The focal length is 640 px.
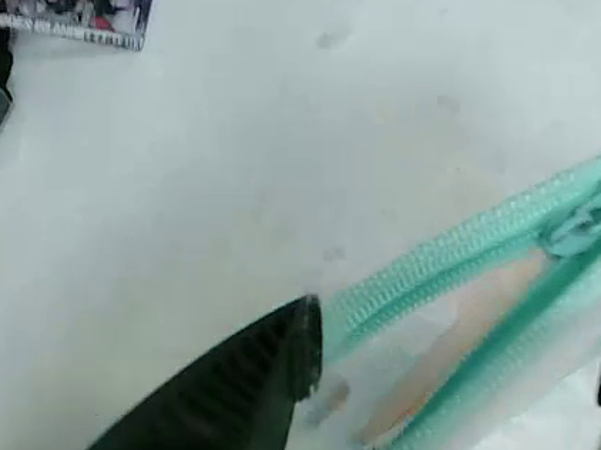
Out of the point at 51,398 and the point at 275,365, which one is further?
the point at 51,398

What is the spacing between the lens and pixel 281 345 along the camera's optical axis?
0.398ft

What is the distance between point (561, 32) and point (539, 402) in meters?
0.204

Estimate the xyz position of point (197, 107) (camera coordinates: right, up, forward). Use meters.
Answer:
(-0.065, 0.074, 0.411)

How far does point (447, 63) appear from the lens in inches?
14.49

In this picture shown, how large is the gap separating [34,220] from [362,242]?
8.30 inches

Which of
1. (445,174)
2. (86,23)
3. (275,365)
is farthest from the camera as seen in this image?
(86,23)

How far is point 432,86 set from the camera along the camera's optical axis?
0.367 metres

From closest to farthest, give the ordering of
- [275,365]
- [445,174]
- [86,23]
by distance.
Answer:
1. [275,365]
2. [445,174]
3. [86,23]

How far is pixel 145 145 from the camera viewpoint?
413 millimetres

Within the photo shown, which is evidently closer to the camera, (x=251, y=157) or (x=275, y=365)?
(x=275, y=365)

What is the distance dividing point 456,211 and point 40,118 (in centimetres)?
28.2

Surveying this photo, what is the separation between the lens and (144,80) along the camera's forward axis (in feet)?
1.405

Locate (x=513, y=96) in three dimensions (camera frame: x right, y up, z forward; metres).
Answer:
(0.119, 0.073, 0.351)

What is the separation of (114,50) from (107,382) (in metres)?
0.217

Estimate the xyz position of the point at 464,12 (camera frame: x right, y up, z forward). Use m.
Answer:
(0.098, 0.127, 0.373)

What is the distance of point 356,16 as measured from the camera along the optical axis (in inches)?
15.54

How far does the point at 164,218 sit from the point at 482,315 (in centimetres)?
19.5

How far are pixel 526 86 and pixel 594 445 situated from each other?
19.0 cm

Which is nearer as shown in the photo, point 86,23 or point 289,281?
point 289,281

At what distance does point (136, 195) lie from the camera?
1.329 feet

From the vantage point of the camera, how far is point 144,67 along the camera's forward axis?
43.1 cm

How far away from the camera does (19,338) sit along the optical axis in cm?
39.9
